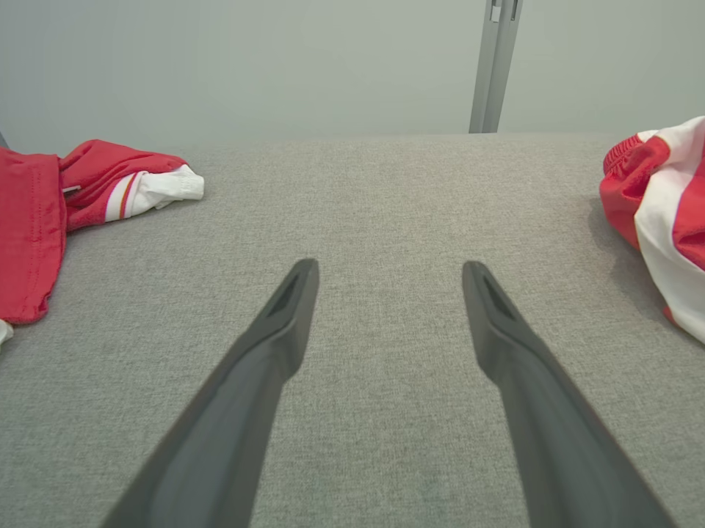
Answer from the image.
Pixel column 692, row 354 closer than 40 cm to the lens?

Yes

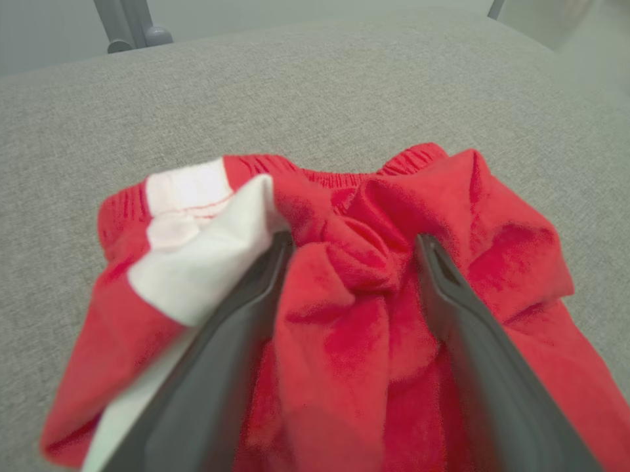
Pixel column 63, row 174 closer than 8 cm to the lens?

No

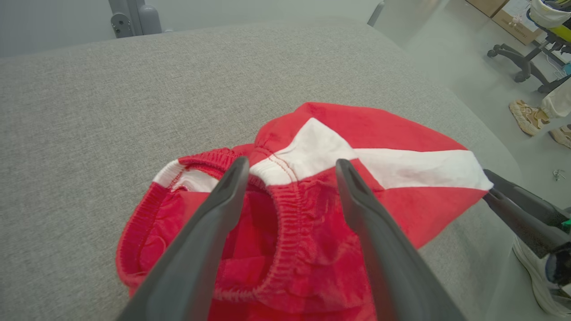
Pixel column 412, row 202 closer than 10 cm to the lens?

No

